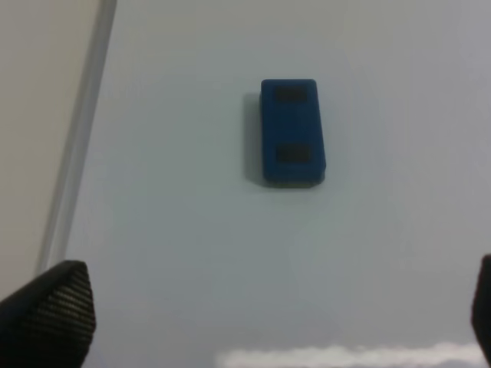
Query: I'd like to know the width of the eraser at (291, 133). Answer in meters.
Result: 0.05
